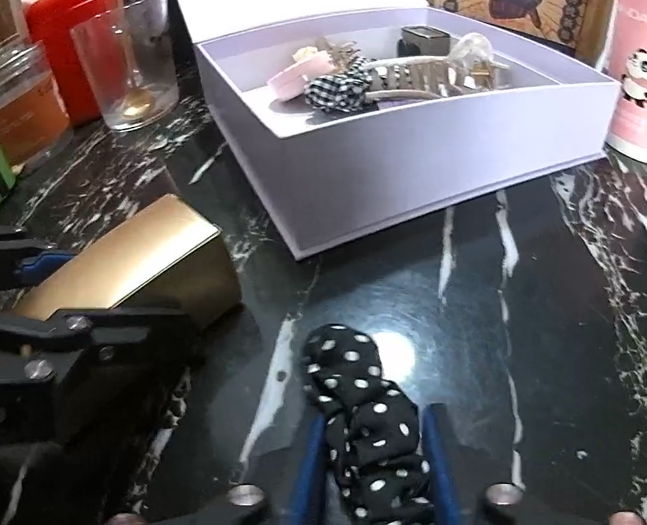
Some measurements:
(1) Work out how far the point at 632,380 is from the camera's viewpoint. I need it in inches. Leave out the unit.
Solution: 4.7
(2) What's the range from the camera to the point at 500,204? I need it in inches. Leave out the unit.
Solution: 7.8
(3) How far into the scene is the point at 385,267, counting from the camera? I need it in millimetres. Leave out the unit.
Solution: 172
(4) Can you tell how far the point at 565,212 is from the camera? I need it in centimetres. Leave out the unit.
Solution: 18.9
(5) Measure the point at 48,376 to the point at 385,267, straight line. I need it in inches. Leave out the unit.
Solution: 5.3
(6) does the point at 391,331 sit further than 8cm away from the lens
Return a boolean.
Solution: true
